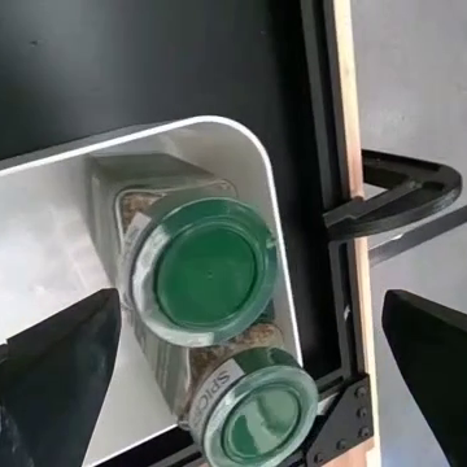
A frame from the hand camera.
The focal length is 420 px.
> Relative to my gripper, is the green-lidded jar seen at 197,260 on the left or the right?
left
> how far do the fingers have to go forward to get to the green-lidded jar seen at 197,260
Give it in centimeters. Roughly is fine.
1 cm
